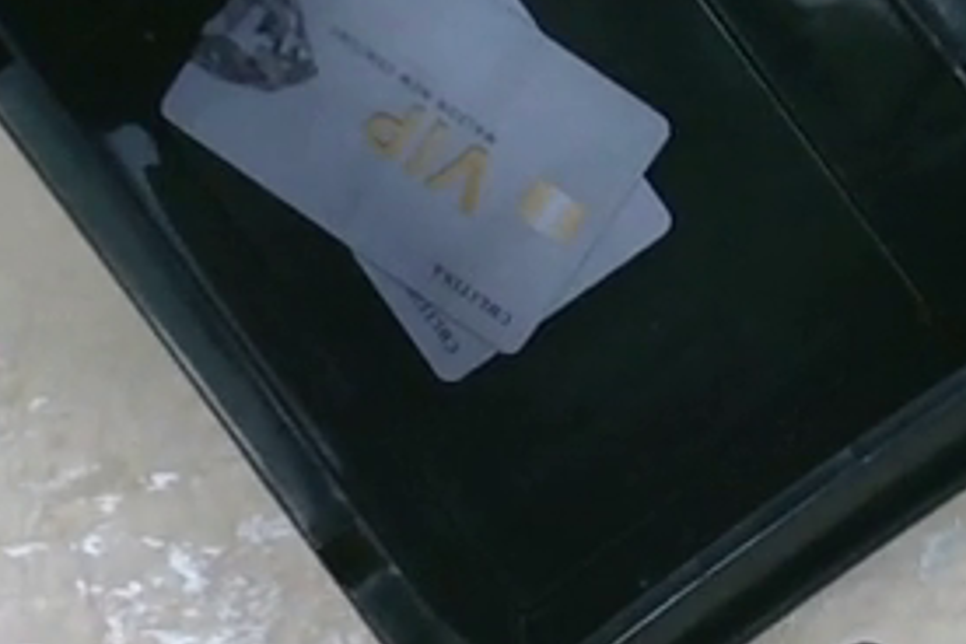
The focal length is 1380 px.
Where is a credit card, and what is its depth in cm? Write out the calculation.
Position in the image: (355, 82)
Endpoints: (335, 233), (494, 3)
Apparent span = √((494 - 335)² + (233 - 3)²) = 280 px
Real span ≈ 5.4 cm
Distance = focal length × real span / apparent span = 1380 × 5.4 / 280 = 26.6 cm
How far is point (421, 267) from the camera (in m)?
0.270
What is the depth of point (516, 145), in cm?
26.7
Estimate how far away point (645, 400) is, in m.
0.270
